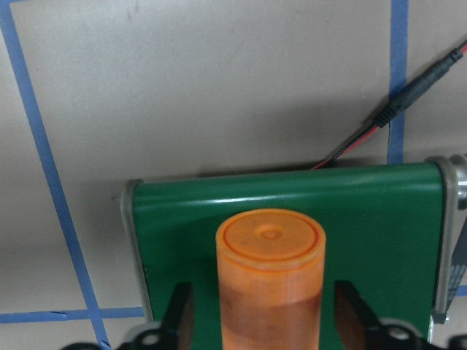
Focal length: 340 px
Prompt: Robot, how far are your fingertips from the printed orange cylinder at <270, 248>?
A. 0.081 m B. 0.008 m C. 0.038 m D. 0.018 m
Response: C

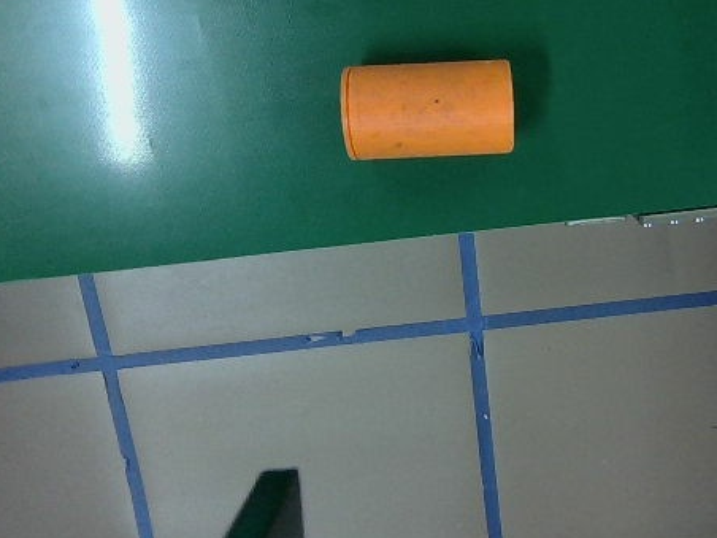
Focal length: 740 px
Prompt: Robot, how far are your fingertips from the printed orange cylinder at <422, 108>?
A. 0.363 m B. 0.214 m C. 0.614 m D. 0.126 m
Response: B

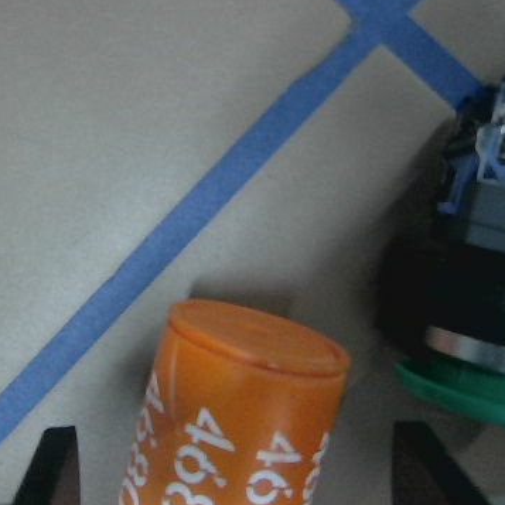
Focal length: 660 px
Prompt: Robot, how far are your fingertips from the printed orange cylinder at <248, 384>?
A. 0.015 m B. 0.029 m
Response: B

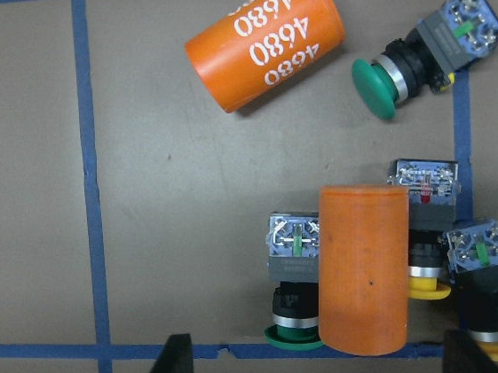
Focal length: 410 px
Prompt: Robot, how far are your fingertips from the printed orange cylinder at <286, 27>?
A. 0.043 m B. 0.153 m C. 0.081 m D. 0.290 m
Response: B

